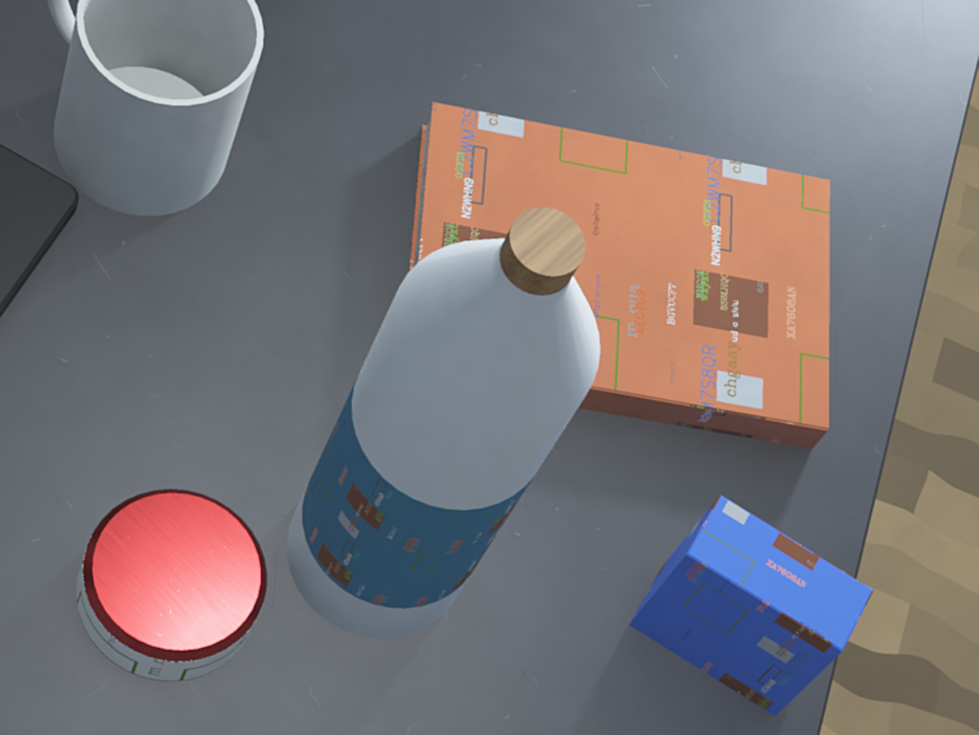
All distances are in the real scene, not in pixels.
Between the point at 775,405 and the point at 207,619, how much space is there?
32.2cm

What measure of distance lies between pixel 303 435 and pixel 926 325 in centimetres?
98.1

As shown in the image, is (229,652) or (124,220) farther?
(124,220)

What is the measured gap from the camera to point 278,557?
49.54 inches

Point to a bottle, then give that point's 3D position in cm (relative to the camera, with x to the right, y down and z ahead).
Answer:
[445,427], at (-1.7, 2.4, 105.7)

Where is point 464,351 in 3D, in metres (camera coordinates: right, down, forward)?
(-0.010, -0.006, 1.035)

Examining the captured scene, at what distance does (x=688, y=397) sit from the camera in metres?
1.327

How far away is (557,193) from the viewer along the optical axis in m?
1.362

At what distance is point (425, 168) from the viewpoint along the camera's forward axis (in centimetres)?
136.5

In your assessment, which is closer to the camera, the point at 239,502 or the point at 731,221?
the point at 239,502

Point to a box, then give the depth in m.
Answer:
[750,607], 1.217 m

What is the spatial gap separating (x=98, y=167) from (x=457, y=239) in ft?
0.602

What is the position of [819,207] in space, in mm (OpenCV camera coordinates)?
(176, -85, 1400)

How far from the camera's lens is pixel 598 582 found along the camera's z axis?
4.248 ft

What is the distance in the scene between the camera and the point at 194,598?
1.200 meters

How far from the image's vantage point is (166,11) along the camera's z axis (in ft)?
4.309

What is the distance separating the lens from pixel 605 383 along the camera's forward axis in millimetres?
1319

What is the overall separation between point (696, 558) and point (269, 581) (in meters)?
0.205
